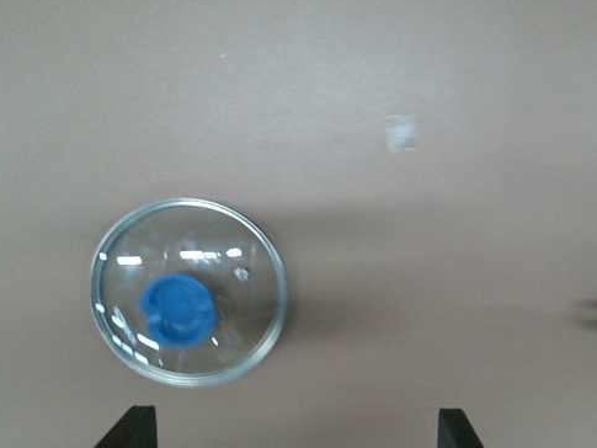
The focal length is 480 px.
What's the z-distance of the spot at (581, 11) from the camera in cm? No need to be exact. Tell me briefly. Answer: The spot at (581, 11) sits about 40 cm away.
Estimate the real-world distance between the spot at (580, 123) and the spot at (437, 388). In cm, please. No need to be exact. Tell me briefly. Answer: They're about 28 cm apart.
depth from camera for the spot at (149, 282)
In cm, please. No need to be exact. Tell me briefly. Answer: 43 cm or so.
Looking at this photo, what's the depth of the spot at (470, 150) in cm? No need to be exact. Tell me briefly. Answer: Maybe 42 cm.
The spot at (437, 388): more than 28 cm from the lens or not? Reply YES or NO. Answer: YES
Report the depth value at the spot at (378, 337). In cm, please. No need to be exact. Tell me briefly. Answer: The spot at (378, 337) sits about 44 cm away.
